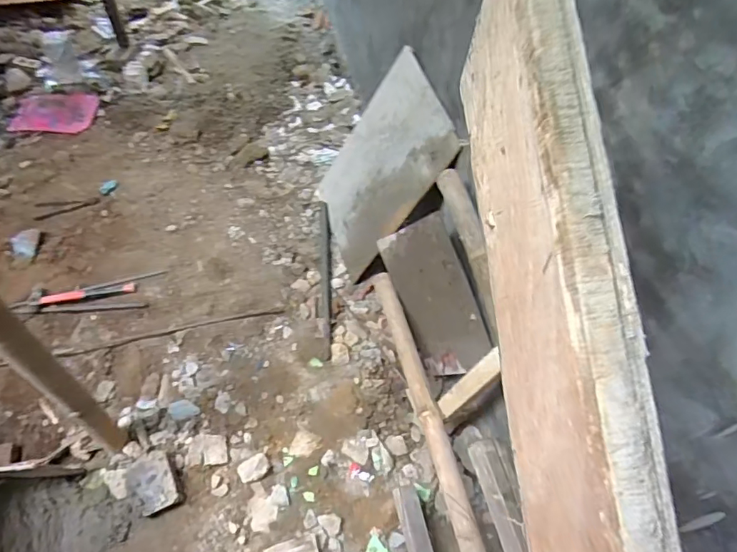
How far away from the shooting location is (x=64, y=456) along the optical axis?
1.477 metres

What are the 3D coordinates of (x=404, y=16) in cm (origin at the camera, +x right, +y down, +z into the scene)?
(12.4, -89.2, 175.2)

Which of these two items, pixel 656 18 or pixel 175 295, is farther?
pixel 175 295

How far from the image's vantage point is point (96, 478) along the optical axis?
1.386m

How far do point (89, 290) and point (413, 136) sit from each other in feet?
3.819

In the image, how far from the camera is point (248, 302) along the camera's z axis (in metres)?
1.727

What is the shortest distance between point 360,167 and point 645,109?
3.887 ft

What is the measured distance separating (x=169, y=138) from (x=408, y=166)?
122.0 cm

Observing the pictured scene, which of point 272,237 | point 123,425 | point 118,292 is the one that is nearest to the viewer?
point 123,425

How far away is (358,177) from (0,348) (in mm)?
1238

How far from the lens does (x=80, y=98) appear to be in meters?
2.361

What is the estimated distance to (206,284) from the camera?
1.730 meters

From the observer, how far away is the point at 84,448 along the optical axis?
4.708 ft

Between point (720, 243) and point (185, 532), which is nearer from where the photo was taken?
point (720, 243)

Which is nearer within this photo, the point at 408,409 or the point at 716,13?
the point at 716,13

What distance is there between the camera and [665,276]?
0.770 metres

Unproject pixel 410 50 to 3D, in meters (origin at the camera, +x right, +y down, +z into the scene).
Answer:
(0.136, -0.736, 1.666)

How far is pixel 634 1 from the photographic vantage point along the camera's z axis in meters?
0.746

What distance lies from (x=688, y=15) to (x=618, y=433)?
2.134 feet

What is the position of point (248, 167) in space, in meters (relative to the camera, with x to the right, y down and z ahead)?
(-0.513, -0.461, 2.174)

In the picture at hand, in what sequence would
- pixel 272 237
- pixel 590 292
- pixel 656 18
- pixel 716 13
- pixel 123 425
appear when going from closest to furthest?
pixel 590 292 → pixel 716 13 → pixel 656 18 → pixel 123 425 → pixel 272 237

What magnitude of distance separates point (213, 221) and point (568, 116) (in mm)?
1780

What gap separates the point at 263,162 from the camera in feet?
7.218
